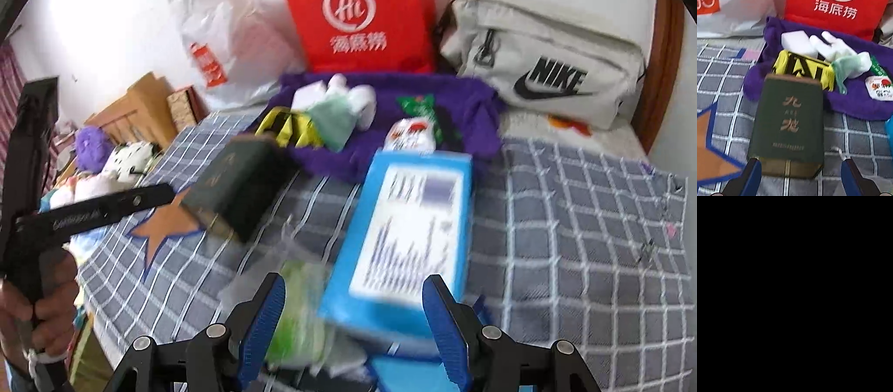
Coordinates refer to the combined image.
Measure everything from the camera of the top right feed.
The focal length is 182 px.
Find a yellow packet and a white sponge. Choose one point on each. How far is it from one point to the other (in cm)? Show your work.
Yellow packet: at (804, 69), depth ~ 29.8 cm
White sponge: at (795, 41), depth ~ 33.4 cm
Offset across the image ~ 7.0 cm
Depth offset = 33.4 - 29.8 = 3.6 cm
Straight-line distance = sqrt(offset across the image**2 + depth offset**2) = sqrt(7.0**2 + 3.6**2) = 7.9 cm
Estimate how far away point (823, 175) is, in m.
0.229
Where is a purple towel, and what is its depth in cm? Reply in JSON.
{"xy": [869, 100], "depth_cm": 27.1}
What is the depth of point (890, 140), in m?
0.273
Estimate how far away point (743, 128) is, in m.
0.245
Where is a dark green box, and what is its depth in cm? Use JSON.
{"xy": [788, 127], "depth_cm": 19.0}
